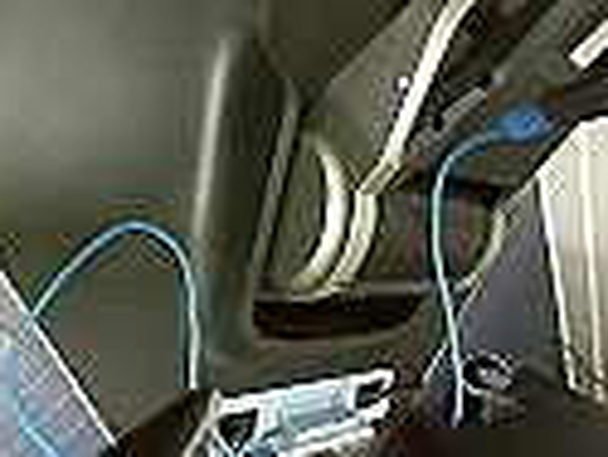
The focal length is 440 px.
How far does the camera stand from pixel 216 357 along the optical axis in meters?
0.320

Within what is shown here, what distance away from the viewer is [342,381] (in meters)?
0.414

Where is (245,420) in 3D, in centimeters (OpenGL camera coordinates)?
(-4.8, -15.7, -34.8)

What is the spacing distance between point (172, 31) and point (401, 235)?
193mm

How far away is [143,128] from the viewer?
264 mm

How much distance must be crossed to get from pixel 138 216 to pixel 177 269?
0.046m

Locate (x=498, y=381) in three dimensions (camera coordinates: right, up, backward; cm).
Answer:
(53.9, -42.8, -124.9)

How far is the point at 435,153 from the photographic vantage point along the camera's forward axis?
0.850ft

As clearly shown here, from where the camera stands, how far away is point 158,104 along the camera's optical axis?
0.268 m

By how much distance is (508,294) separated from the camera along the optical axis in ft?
4.503

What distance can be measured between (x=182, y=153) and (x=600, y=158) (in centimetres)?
115.9

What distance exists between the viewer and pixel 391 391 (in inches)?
18.11

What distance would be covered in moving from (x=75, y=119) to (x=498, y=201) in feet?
0.971

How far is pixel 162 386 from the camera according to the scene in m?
0.302

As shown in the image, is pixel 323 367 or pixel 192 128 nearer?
pixel 192 128

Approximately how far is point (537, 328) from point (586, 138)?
74.3 centimetres

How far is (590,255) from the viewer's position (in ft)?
4.437

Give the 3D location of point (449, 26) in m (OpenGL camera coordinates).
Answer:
(0.075, 0.105, -0.236)

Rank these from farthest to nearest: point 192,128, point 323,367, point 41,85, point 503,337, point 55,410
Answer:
point 503,337, point 55,410, point 323,367, point 192,128, point 41,85

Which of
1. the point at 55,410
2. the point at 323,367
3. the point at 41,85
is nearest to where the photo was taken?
the point at 41,85

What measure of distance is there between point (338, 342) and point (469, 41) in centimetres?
23.8

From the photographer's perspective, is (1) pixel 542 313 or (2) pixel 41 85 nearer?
(2) pixel 41 85
